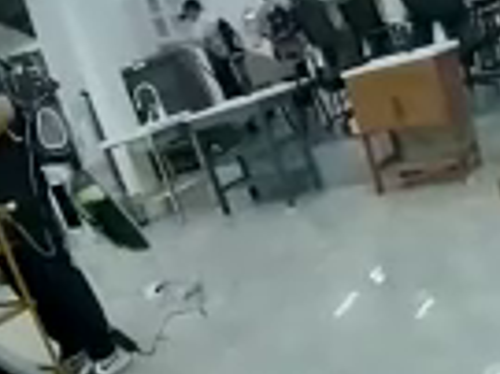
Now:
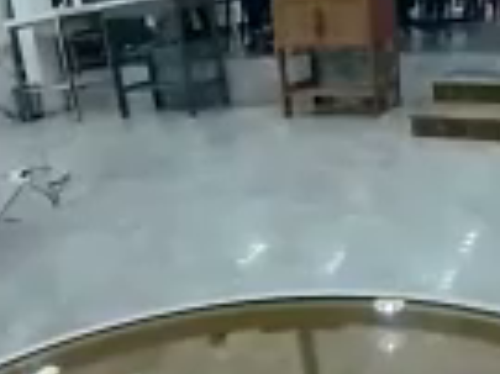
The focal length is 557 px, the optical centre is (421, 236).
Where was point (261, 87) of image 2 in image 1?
[348, 167]
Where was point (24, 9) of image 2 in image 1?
[113, 128]
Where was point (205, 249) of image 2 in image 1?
[353, 346]
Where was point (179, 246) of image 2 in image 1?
[329, 345]
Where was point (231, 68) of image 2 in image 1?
[318, 154]
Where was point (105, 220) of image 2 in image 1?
[251, 327]
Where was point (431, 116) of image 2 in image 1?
out of view
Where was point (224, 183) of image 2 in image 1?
[346, 275]
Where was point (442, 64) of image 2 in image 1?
out of view
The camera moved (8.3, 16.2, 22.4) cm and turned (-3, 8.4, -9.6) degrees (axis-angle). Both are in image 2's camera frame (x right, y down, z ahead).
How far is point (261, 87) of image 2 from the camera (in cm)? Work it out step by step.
Same point in image 1: (348, 167)
Lens distortion: too large to triangulate
Estimated depth ≈ 359.4 cm
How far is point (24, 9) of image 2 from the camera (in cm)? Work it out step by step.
Same point in image 1: (113, 128)
Lens distortion: too large to triangulate
Estimated depth ≈ 364.0 cm
